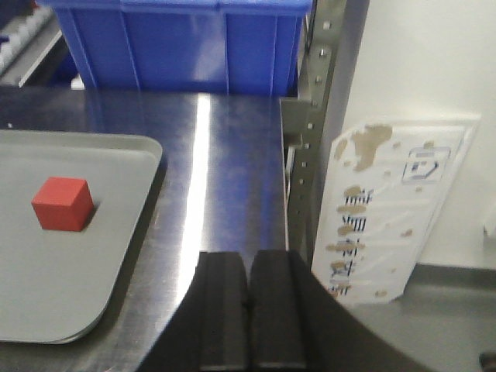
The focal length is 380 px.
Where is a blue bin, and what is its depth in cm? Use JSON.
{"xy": [228, 46], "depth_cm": 53.7}
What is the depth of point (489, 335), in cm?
113.7
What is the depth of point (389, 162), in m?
0.887
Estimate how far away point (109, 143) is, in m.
0.444
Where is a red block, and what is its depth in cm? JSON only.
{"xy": [63, 203], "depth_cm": 33.4}
